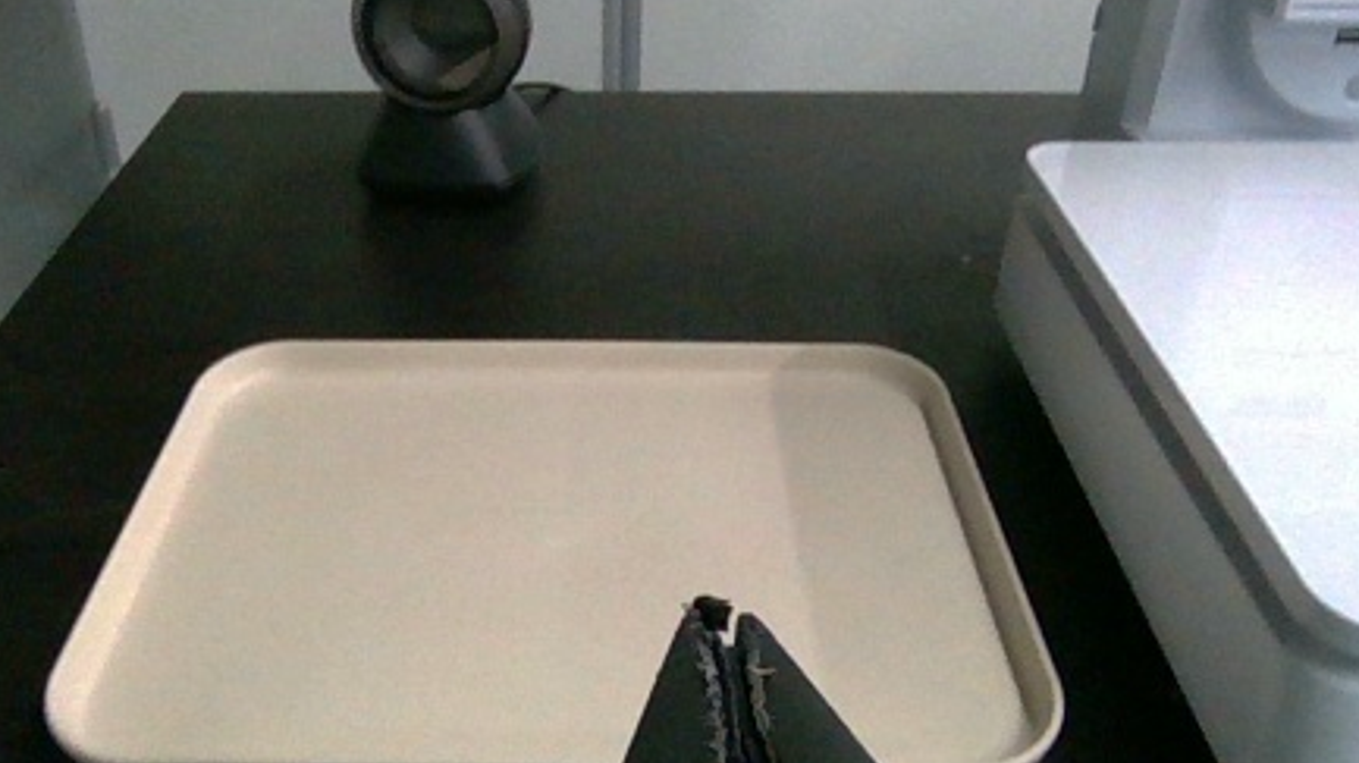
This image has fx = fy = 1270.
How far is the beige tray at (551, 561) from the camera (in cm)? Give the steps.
Physical size ≈ 29.9 cm
Opposite edges: (109, 556), (1010, 567)
Size in the image = √((1010 − 109)² + (567 − 556)²) = 901 px
Distance from the camera = focal length × physical size / size in the image = 1270 × 29.9 / 901 = 42.1 cm
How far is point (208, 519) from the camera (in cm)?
45.3
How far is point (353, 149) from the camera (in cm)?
72.3
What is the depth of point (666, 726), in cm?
8.5
